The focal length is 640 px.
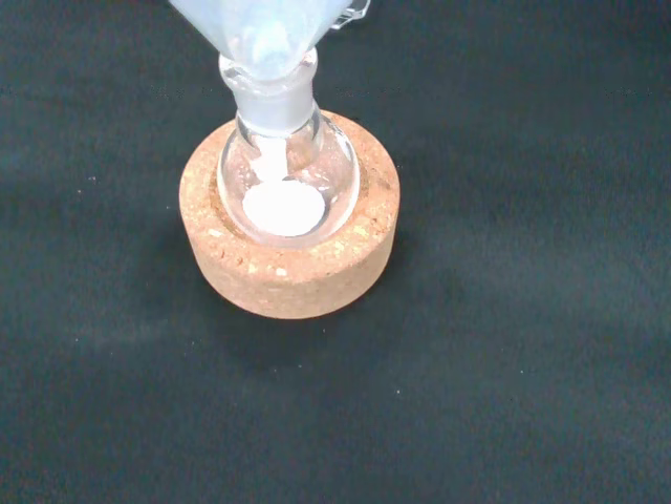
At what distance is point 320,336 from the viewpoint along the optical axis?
0.761 feet

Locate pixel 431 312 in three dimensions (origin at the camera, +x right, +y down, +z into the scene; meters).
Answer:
(0.035, 0.022, 0.239)

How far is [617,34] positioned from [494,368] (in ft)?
0.65

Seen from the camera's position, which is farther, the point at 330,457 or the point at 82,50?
the point at 82,50

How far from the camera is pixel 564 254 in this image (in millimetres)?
254

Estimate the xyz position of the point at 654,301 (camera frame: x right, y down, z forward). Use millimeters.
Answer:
(119, 18, 244)

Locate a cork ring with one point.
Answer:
(289, 263)

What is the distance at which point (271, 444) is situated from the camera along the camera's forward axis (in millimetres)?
211

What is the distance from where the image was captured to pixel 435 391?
0.22 m

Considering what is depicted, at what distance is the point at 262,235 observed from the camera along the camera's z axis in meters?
0.22

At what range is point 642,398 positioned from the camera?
22.3cm

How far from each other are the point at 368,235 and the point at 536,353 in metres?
0.07

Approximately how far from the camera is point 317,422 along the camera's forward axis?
0.707 ft

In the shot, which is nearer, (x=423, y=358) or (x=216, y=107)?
(x=423, y=358)

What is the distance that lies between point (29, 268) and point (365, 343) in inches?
5.09

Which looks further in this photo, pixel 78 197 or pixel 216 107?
pixel 216 107

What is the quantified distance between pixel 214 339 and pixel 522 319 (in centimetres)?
11.3

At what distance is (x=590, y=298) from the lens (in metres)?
0.24

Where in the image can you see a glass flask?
(289, 177)
